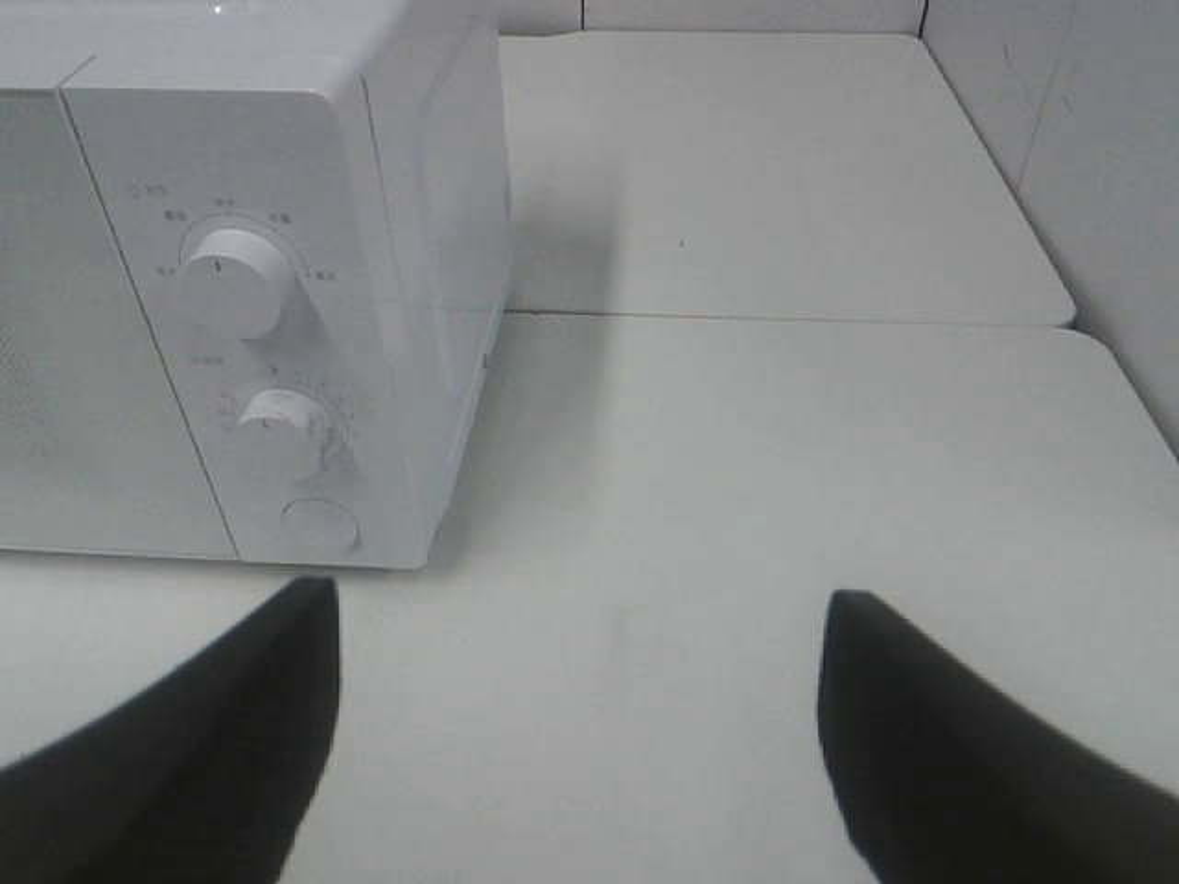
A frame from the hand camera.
Not the length, the width: how wide is the dial at x=288, y=431, in cm? -> Approximately 3.8 cm.
Of the round button at x=317, y=523 and the dial at x=288, y=431, which lies nearer to the camera? -> The dial.
check: width of the round button at x=317, y=523 < 5 cm? Reply YES or NO. -> YES.
